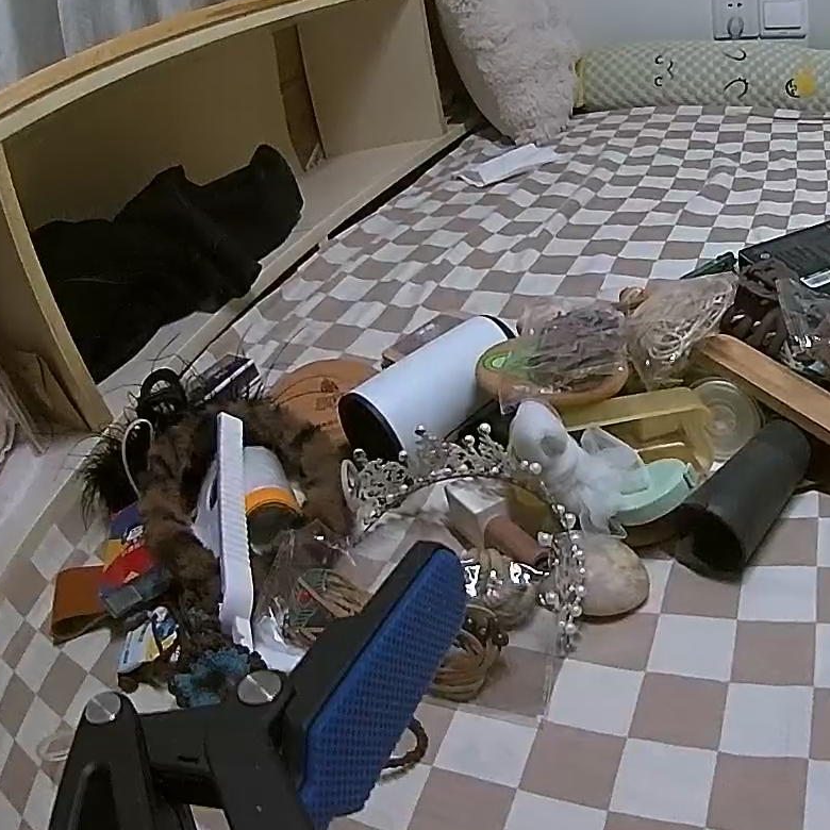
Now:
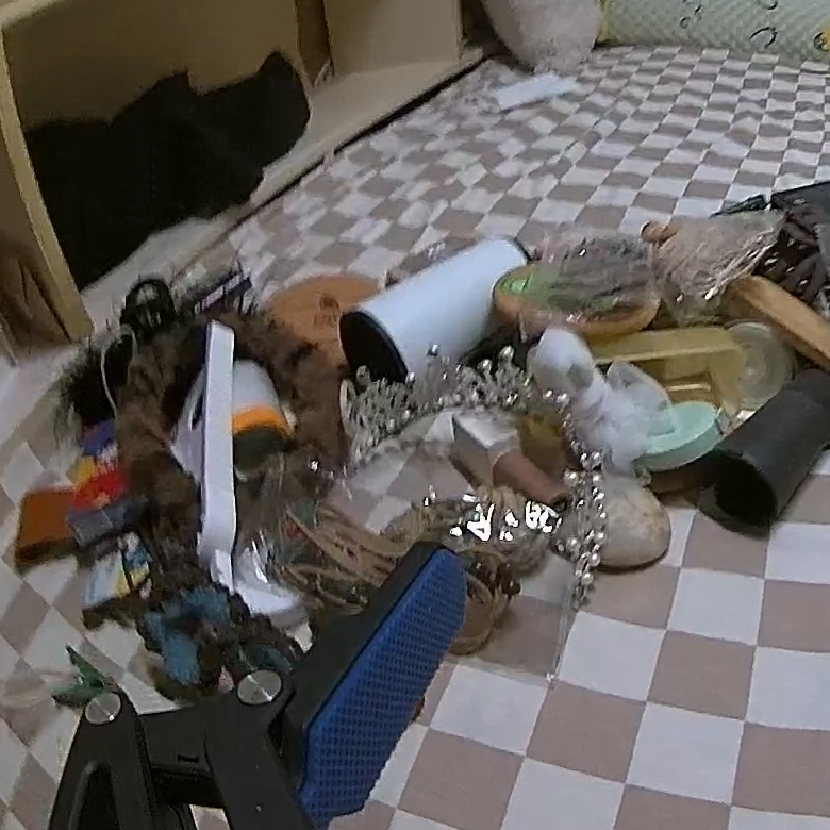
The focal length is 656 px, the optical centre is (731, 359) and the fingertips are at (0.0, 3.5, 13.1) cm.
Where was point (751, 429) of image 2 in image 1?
[718, 481]
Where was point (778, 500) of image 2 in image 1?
[745, 547]
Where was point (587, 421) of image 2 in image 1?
[564, 485]
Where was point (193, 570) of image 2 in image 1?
[216, 635]
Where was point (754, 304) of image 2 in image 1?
[720, 362]
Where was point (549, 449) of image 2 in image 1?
[535, 512]
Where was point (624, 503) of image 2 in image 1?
[602, 557]
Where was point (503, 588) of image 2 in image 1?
[493, 640]
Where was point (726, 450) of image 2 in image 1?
[693, 503]
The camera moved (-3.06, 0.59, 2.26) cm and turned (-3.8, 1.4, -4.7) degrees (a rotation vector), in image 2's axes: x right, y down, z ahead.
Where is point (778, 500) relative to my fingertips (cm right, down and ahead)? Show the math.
Match in image 1: (745, 547)
Lens distortion: small
With the camera's turn undone = (745, 547) rotated by (3.8, -1.4, 4.7) degrees = (715, 501)
Shift in x = 715 - 778 = -63 px
Pixels from centre = 715 - 731 = -16 px
Depth = (focal length * move right - pixels from centre * move ahead) / shift = (656 * (-3.06) - (-16) * 2.26) / (-63) = (-2007.36 - (-36.16)) / (-63) = -1971.2 / (-63) = 31.3 cm
Right of the camera: about 2.3 cm
Down from the camera: about 6.9 cm
Offset = (right, down, depth) - fingertips = (2.3, 6.9, 31.3) - (0.0, 3.5, 13.1) = (2.3, 3.4, 18.2) cm
Would the fingertips close on that exact spot? no
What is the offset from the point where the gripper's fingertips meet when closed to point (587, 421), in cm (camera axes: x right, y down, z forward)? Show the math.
Match in image 1: (564, 485)
Lens distortion: too large to triangulate
Estimated depth: about 31.0 cm
Right of the camera = (x - centre x) * depth / focal length = (587 - 731) * 31.0 / 656 = -6.8 cm
Down from the camera = (y - centre y) * depth / focal length = (421 - 359) * 31.0 / 656 = 2.9 cm
Offset = (right, down, depth) - fingertips = (-6.8, 2.9, 31.0) - (0.0, 3.5, 13.1) = (-6.8, -0.6, 17.9) cm
Would the fingertips close on that exact spot? no
